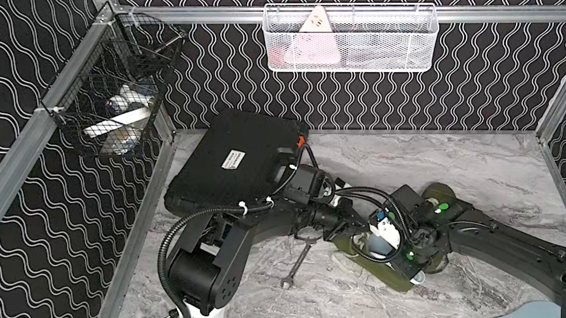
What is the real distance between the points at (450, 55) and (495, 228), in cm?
64.9
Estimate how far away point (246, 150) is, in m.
1.085
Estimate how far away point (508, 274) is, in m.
0.544
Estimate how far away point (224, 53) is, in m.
1.070
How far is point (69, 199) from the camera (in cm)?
81.3
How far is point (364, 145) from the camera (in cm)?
120.7
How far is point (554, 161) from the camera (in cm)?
122.1
